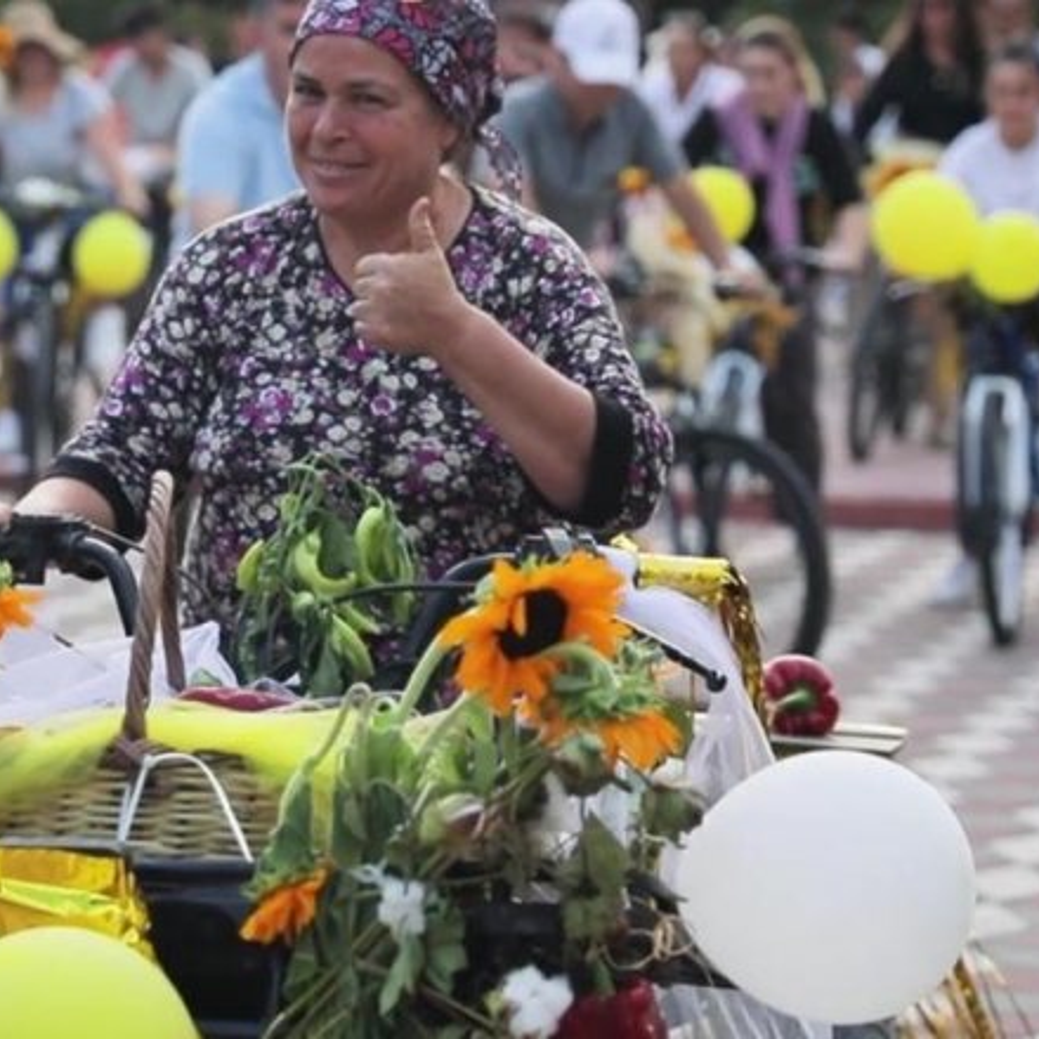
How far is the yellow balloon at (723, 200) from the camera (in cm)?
1291.4
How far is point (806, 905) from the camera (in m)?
3.592
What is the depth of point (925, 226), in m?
11.484
